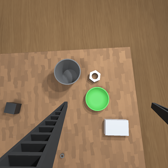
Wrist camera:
> Checking: how far is the nut at (x=97, y=74) from my camera right now, in millimeters?
439 mm
> Could you estimate how far pixel (x=112, y=117) is from the camera, in millimeters?
431 mm
> Could you check which is nearer to the camera, pixel (x=45, y=19) or the cup at (x=67, y=71)?
The cup at (x=67, y=71)
> Depth of the block at (x=116, y=127) from the viewer, in millimeters?
400 mm
> What's the range from the camera to the bowl at (x=97, y=98), in millimeters?
436 mm
> Which is nearer to us in this shot, pixel (x=90, y=36) or pixel (x=65, y=121)?
Pixel (x=65, y=121)
